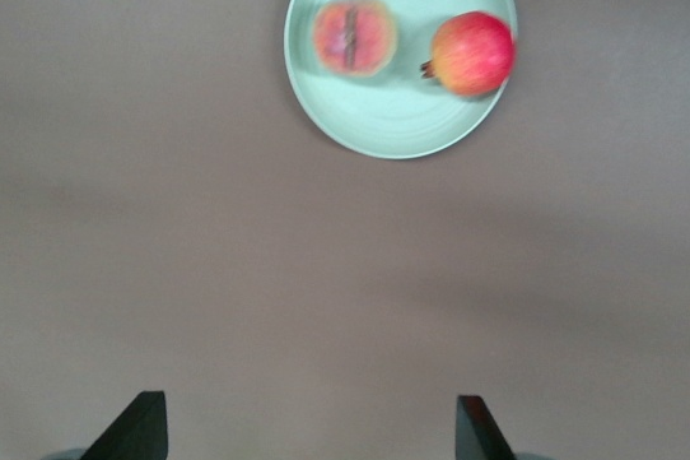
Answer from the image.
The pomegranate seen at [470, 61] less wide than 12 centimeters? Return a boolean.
True
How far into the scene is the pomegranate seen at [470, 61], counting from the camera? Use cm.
44.0 centimeters.
